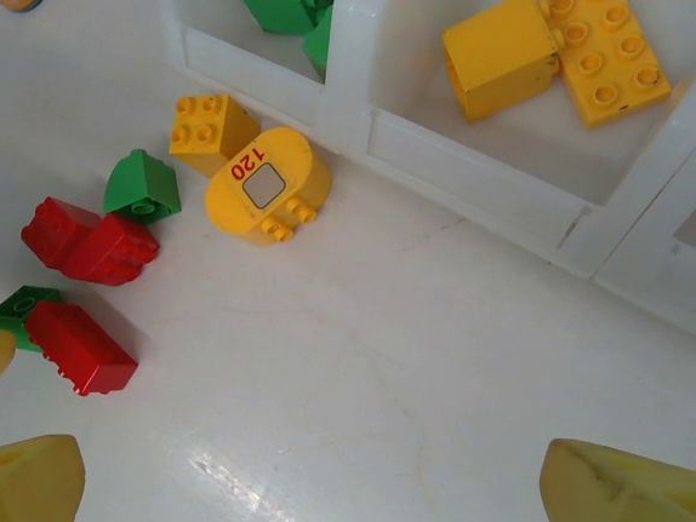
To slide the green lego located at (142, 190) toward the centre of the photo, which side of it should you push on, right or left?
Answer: Left.
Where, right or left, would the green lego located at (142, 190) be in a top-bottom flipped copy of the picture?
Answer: Left.
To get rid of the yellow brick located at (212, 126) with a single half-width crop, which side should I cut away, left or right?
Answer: Left.
